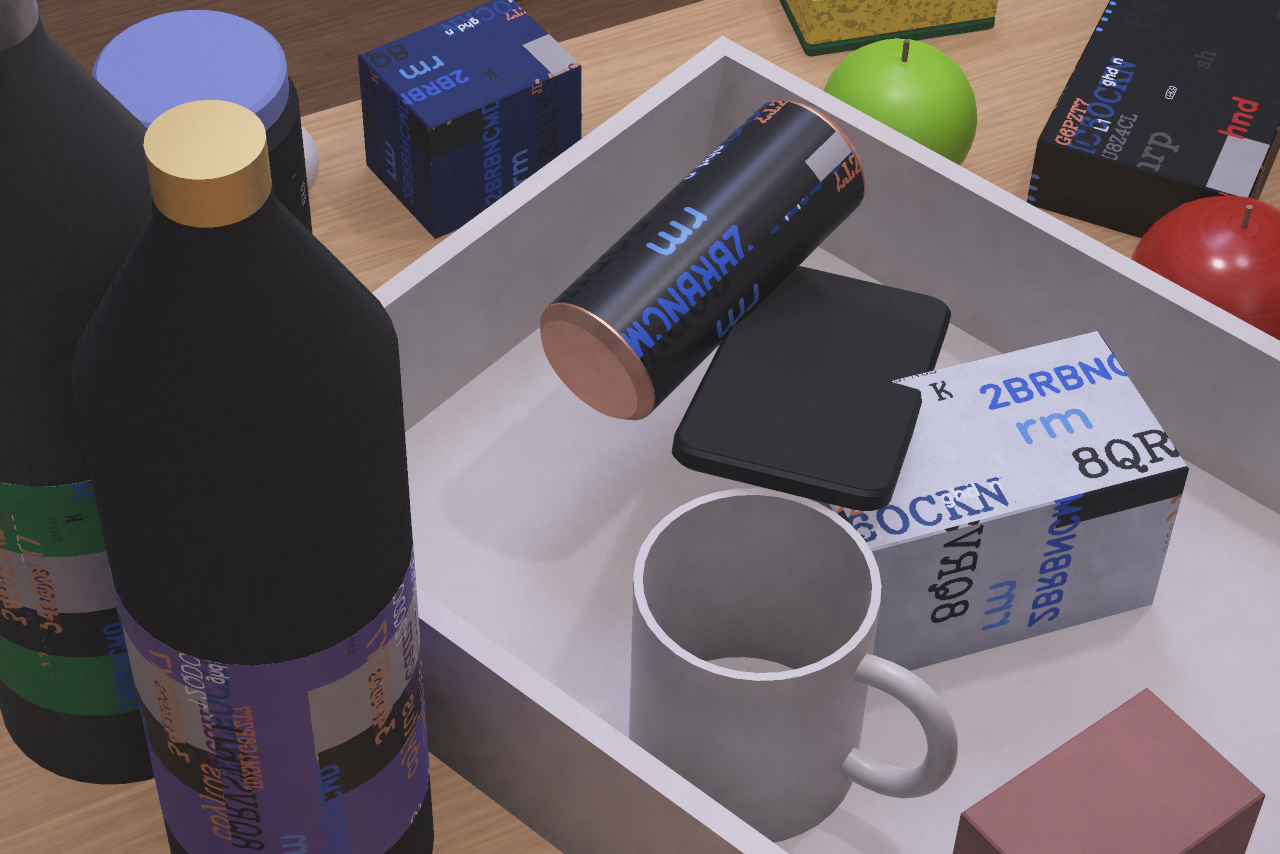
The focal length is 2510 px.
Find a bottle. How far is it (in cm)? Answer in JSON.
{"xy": [257, 513], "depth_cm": 65.8}
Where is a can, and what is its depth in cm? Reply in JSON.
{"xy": [702, 259], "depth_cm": 89.5}
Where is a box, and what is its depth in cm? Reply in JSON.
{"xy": [1021, 503], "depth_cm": 85.2}
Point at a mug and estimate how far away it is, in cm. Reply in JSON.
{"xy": [769, 616], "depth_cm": 87.7}
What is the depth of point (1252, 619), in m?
0.92
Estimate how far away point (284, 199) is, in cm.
94.1
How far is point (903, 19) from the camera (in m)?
1.14
